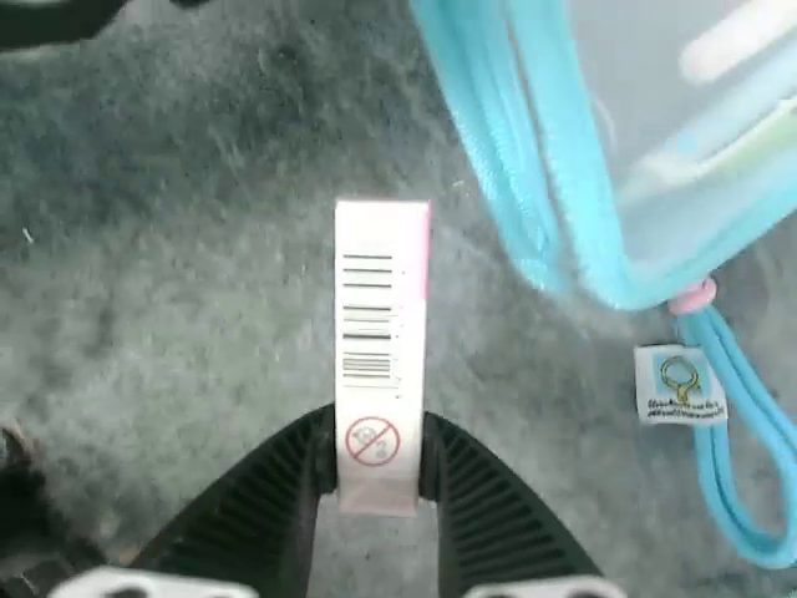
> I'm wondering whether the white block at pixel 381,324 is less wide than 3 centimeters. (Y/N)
Y
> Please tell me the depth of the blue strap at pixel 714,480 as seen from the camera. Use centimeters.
21.9 centimeters
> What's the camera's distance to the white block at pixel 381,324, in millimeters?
103 millimeters
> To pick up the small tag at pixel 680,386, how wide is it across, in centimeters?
3.1 centimeters
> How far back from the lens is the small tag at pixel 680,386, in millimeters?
207 millimeters
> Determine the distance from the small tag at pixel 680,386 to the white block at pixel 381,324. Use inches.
5.9 inches
